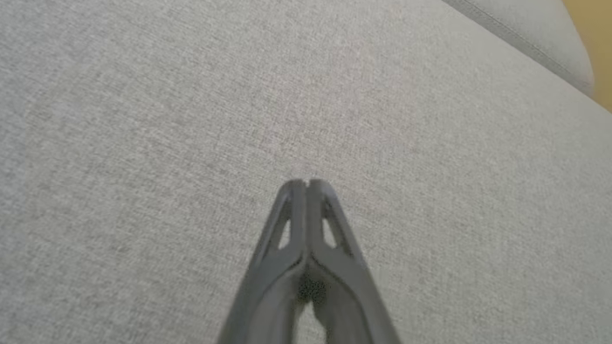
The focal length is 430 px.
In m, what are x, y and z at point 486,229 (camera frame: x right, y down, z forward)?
(0.095, 0.030, 0.225)

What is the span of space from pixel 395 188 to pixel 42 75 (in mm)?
158

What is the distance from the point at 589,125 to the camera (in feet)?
1.25

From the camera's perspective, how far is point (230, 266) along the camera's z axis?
154mm

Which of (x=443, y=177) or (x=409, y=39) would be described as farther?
(x=409, y=39)

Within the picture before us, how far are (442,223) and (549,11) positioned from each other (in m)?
0.65

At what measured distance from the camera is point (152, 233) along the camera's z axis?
14.8cm

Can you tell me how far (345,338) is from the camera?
0.220 feet

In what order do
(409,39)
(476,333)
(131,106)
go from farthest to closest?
(409,39)
(476,333)
(131,106)

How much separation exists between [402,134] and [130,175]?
143 millimetres

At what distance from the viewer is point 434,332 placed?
181 mm

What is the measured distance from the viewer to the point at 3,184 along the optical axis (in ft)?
0.44

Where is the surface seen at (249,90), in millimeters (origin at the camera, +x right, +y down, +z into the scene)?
(-27, -38, 199)

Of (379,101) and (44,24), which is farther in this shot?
(379,101)

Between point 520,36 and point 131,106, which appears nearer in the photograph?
point 131,106

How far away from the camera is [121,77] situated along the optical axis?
0.561ft

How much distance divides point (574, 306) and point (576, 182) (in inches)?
4.14

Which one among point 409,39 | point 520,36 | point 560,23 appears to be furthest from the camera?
point 560,23

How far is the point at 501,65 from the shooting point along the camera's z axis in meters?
0.36

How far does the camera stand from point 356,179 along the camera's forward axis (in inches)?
7.93

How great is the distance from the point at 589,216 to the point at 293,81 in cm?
21.8

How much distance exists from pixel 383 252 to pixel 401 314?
0.086 ft

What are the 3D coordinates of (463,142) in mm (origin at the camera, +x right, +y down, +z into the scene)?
(95, -18, 258)
